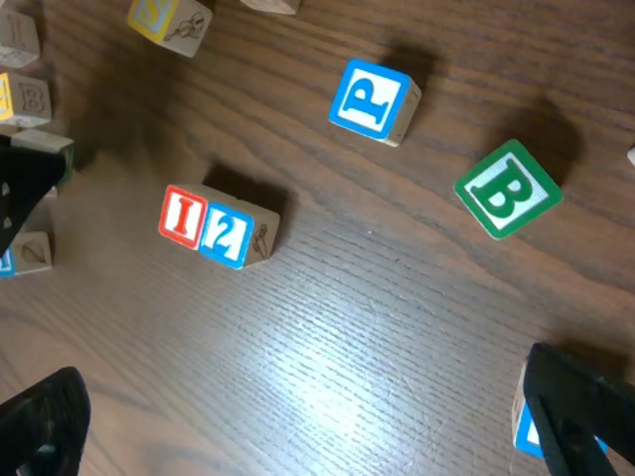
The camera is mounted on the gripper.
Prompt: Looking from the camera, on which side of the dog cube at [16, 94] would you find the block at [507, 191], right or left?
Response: Right

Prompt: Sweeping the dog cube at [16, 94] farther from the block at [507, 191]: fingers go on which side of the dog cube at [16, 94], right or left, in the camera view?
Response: Right

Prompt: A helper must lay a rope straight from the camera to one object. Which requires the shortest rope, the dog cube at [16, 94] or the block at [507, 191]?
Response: The block

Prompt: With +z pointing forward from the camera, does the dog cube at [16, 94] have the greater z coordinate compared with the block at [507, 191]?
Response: Yes

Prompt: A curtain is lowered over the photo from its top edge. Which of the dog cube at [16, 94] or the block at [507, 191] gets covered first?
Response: The dog cube

